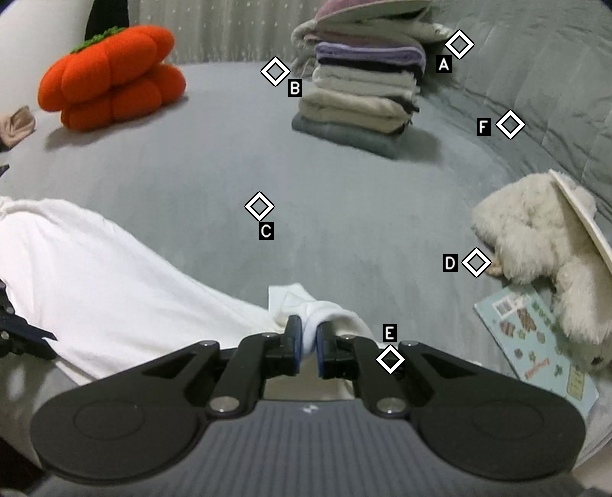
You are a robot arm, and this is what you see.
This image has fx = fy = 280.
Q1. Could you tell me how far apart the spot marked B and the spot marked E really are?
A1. Approximately 124.6 cm.

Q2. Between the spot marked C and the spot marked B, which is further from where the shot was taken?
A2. The spot marked B.

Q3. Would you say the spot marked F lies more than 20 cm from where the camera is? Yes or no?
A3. Yes.

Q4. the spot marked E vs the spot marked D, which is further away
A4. The spot marked D.

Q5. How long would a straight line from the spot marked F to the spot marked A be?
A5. Approximately 49.2 cm.

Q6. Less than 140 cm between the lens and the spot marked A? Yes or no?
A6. Yes.

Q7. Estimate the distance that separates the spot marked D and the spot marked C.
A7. Approximately 25.1 cm.

